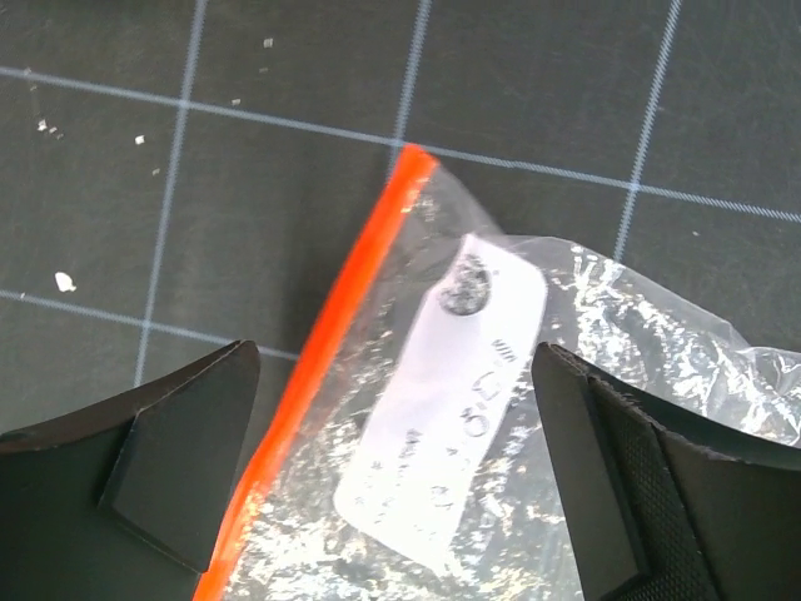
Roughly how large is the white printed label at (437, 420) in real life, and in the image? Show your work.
Physical size ≈ 13.4 cm
Endpoints: (383, 542), (512, 255)
Size in pixels = sqrt((512 - 383)^2 + (542 - 255)^2) = 315 px
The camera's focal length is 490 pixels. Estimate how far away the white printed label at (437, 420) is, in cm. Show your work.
Distance from the camera = focal length * physical size / size in pixels = 490 * 13.4 / 315 = 20.8 cm
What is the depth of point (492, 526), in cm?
22.0
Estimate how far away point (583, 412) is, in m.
0.111
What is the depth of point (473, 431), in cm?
20.9
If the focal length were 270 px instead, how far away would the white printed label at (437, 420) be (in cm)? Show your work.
Distance from the camera = focal length * physical size / size in pixels = 270 * 13.4 / 315 = 11.5 cm
